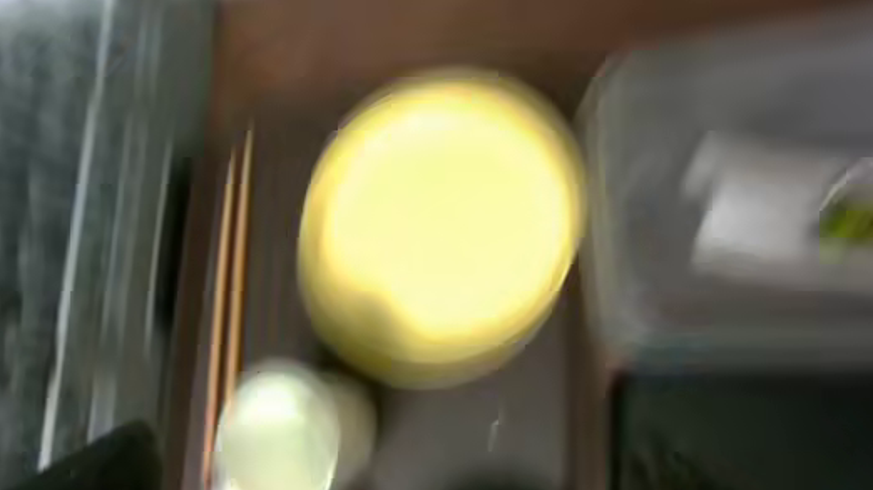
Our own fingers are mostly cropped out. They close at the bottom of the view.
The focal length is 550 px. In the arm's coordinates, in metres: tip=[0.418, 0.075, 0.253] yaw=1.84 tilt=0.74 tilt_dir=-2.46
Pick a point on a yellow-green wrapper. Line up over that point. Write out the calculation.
Yellow-green wrapper: pixel (868, 221)
Spot straight below the gripper: (536, 421)
Gap right in the image ≈ 0.171 m
Gap up in the image ≈ 0.100 m
Image right, in the arm's axes = (cos(yaw), sin(yaw)) = (cos(1.84), sin(1.84)) = (-0.266, 0.964)
Image up, in the arm's axes = (-sin(yaw), cos(yaw)) = (-0.964, -0.266)
Move = gap right * image right + gap up * image up = 0.171 * (-0.266, 0.964) + 0.100 * (-0.964, -0.266) = (-0.142, 0.138) m
Target = tip + move = (0.418, 0.075) + (-0.142, 0.138) = (0.276, 0.213) m
Distance to move = sqrt((-0.142)^2 + 0.138^2) = 0.198 m
Lined up before the move (within 0.02 m)? 0.198 >= 0.02, so no
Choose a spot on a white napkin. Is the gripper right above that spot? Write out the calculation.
White napkin: pixel (751, 206)
Spot straight below the gripper: (536, 421)
Gap right in the image ≈ 0.122 m
Gap up in the image ≈ 0.115 m
Image right, in the arm's axes = (cos(yaw), sin(yaw)) = (cos(1.84), sin(1.84)) = (-0.266, 0.964)
Image up, in the arm's axes = (-sin(yaw), cos(yaw)) = (-0.964, -0.266)
Move = gap right * image right + gap up * image up = 0.122 * (-0.266, 0.964) + 0.115 * (-0.964, -0.266) = (-0.143, 0.087) m
Target = tip + move = (0.418, 0.075) + (-0.143, 0.087) = (0.275, 0.162) m
Distance to move = sqrt((-0.143)^2 + 0.087^2) = 0.167 m
Lined up (within 0.02 m)? 0.167 >= 0.02, so no
